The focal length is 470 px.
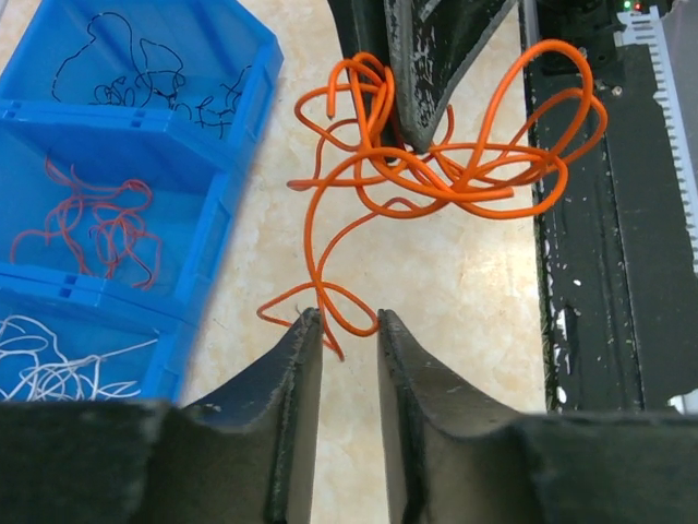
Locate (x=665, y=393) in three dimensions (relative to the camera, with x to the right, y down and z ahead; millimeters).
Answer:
(240, 99, 353)

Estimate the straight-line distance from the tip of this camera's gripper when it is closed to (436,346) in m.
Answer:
0.269

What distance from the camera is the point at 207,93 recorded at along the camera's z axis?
53.9 cm

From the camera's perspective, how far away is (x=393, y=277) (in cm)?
43.0

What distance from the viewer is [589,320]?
385mm

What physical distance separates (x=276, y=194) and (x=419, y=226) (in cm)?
15.0

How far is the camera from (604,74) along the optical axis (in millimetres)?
454

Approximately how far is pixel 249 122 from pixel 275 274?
153 millimetres

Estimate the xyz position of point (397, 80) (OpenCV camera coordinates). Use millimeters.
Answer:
(13, -49, 126)

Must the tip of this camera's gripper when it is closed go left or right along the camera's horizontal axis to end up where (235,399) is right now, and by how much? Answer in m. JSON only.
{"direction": "left", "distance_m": 0.020}

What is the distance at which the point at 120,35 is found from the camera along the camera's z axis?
51.4 cm

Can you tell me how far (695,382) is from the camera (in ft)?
1.155

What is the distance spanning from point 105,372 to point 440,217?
34.8 cm

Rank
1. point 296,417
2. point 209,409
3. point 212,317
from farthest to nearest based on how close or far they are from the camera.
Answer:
1. point 212,317
2. point 296,417
3. point 209,409

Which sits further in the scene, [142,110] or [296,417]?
[142,110]

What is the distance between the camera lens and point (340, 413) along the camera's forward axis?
1.298ft

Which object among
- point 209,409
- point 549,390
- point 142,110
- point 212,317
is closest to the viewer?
point 209,409

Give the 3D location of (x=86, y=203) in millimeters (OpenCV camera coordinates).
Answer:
(-288, -64, 514)

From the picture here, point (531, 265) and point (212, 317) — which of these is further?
point (212, 317)

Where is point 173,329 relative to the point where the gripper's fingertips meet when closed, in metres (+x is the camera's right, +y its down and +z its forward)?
(-0.144, 0.036, 0.237)

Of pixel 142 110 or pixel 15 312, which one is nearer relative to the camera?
pixel 142 110

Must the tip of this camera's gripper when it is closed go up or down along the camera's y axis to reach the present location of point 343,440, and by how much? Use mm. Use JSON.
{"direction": "down", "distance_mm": 128}

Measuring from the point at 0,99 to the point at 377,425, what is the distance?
1.502 feet

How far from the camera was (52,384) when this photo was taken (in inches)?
17.32

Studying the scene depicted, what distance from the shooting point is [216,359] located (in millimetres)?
431

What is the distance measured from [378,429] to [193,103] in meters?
0.408
